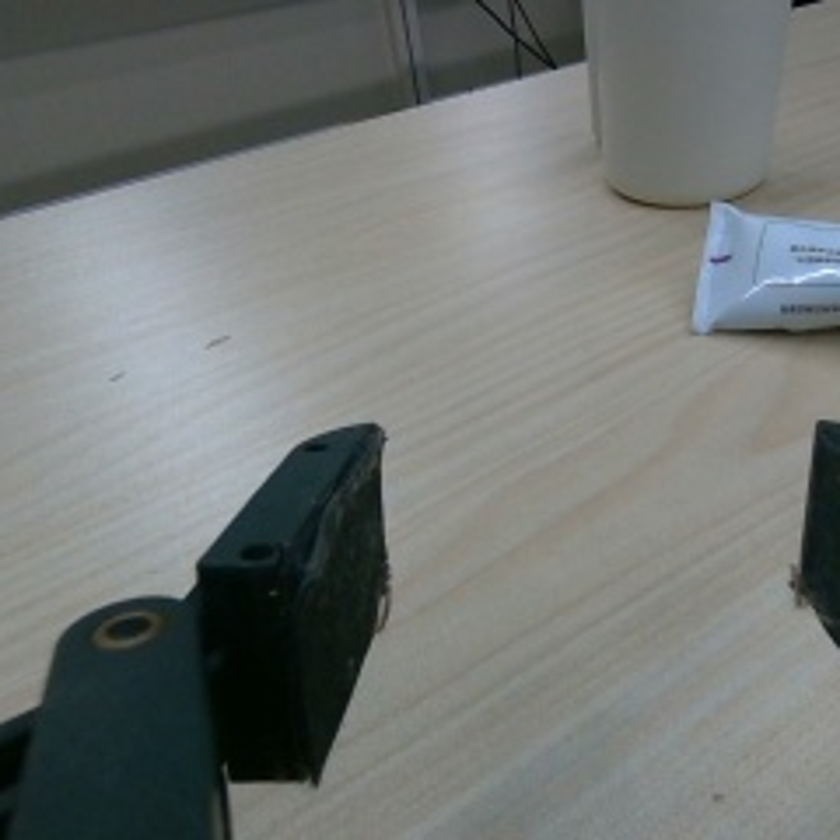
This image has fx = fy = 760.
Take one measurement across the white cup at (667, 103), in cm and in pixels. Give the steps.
Actual span ≈ 7.1 cm
Opposite edges: (593, 103), (775, 103)
Span in the image = 775 - 593 = 182 px
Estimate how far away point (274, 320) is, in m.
0.26
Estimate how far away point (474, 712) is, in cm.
13.9
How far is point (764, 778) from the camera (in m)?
0.12
